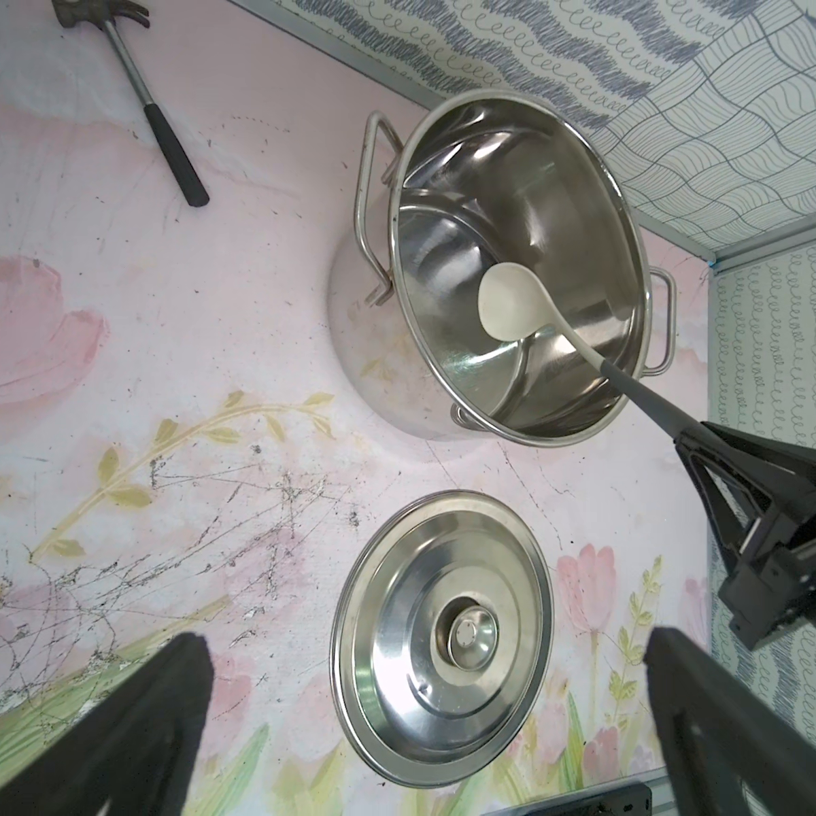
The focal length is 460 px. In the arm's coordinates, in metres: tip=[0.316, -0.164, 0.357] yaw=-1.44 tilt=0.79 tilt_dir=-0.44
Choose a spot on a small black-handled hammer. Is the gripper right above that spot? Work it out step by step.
Small black-handled hammer: at (158, 128)
Spot straight below the gripper: (237, 527)
Offset right in the image ≈ -0.083 m
Offset up in the image ≈ 0.307 m
Image right, in the arm's axes = (cos(yaw), sin(yaw)) = (cos(-1.44), sin(-1.44)) = (0.130, -0.991)
Image up, in the arm's axes = (-sin(yaw), cos(yaw)) = (0.991, 0.130)
Move = offset right × image right + offset up × image up = -0.083 × (0.130, -0.991) + 0.307 × (0.991, 0.130) = (0.293, 0.122) m
Target = tip + move = (0.316, -0.164) + (0.293, 0.122) = (0.609, -0.042) m
Distance to move = √(0.293² + 0.122²) = 0.317 m
Lined up (within 0.02 m)? 0.317 ≥ 0.02, so no
